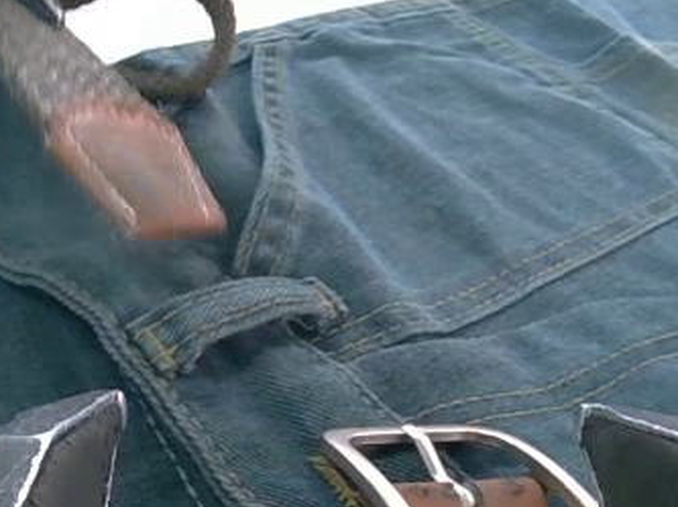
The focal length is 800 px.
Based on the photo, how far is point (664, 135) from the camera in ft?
1.051

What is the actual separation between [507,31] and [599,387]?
0.721 feet

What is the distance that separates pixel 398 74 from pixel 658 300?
5.19 inches

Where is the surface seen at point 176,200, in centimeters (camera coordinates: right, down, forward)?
(-3.5, -1.1, 17.3)

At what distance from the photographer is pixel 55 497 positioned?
0.075 meters

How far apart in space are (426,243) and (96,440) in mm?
146

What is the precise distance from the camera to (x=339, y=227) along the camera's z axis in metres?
0.212

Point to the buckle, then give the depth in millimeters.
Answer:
(467, 503), 139 millimeters

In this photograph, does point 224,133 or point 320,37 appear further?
point 320,37

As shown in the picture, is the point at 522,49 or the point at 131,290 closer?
the point at 131,290

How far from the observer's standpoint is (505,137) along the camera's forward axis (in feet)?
0.950

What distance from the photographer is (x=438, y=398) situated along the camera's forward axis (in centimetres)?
17.6

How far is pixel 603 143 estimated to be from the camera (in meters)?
0.301

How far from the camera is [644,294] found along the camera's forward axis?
0.757 feet

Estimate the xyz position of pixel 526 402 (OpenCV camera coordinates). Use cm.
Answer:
(4.3, 3.4, 18.1)

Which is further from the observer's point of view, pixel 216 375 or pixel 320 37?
pixel 320 37

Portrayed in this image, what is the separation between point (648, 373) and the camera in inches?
7.79

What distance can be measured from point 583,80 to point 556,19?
0.049 m
